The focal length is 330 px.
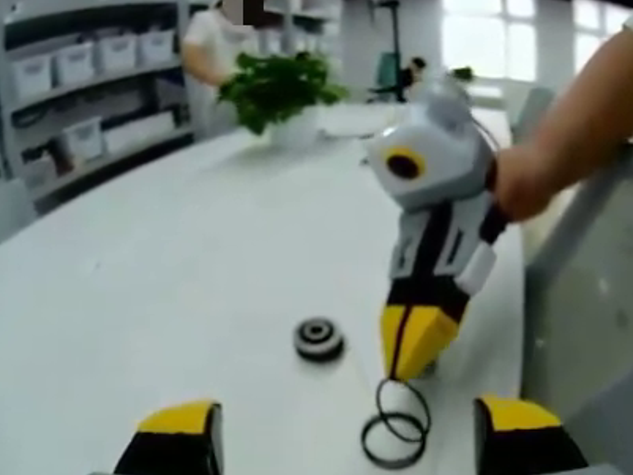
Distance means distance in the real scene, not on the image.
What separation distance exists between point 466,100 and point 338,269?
9.62 inches

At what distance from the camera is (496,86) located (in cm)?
412.7

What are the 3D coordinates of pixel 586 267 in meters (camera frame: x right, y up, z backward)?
(0.279, -0.029, -0.265)

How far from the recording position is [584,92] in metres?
0.197

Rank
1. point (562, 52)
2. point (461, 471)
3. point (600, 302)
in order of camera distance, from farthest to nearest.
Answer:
point (562, 52) > point (600, 302) > point (461, 471)

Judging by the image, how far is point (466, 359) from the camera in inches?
9.77

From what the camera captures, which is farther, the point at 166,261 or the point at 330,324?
the point at 166,261

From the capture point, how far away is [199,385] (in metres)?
0.255

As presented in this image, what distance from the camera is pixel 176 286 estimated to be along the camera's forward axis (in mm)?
393

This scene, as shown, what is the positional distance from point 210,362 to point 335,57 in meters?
4.741

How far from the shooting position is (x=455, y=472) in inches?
6.44

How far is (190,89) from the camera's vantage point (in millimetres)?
2056

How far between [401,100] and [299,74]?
1471 mm

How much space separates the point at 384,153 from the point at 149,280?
0.355m

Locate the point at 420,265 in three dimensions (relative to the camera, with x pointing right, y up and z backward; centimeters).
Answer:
(6.9, -1.9, -21.4)

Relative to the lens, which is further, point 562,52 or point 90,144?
point 562,52

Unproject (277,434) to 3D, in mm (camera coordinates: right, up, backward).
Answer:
(-31, -140, -210)

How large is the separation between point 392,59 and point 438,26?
3473 millimetres

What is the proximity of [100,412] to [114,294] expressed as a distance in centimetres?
20.0

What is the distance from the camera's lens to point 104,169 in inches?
91.11

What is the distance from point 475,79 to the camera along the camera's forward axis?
164.53 inches

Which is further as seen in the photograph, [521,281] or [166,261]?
[166,261]

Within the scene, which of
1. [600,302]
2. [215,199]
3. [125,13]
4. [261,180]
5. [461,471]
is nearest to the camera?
[461,471]
